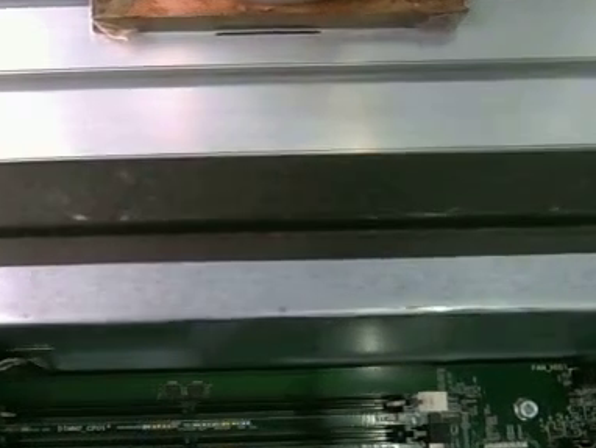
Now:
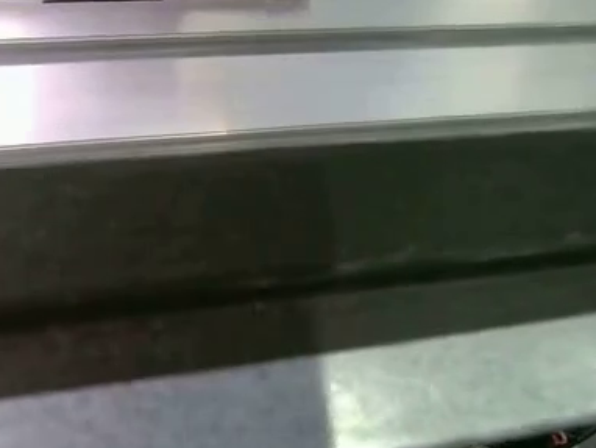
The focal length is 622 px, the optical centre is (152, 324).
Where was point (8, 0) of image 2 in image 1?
[188, 33]
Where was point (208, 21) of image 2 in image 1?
[359, 52]
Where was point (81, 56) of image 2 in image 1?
[245, 81]
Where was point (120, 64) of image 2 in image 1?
[278, 88]
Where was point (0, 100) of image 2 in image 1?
[175, 116]
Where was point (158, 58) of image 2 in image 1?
[311, 84]
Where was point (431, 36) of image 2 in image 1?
[578, 67]
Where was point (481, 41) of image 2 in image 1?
out of view
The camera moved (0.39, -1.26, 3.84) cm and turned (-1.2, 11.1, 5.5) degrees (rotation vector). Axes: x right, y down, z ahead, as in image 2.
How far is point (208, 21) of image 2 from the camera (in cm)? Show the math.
Same point in image 1: (359, 52)
Lens distortion: small
Corrected for the turn = (359, 52) rotated by (1.2, -11.1, -5.5) degrees = (207, 35)
Shift in y = 35 - 21 = 14 px
Pixels from centre = 35 - 324 = -289 px
Depth = (focal length * move down - pixels from centre * move ahead) / shift = (622 * (-1.26) - (-289) * 3.84) / 14 = (-783.72 - (-1109.76)) / 14 = 326.04 / 14 = 23.3 cm
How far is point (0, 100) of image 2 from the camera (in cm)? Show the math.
Same point in image 1: (175, 116)
Lens distortion: small
Corrected for the turn = (175, 116) rotated by (1.2, -11.1, -5.5) degrees = (32, 103)
Shift in x = 32 - 0 = 32 px
Pixels from centre = 32 - 152 = -120 px
Depth = (focal length * move right - pixels from centre * move ahead) / shift = (622 * 0.39 - (-120) * 3.84) / 32 = (242.58 - (-460.8)) / 32 = 703.38 / 32 = 22.0 cm
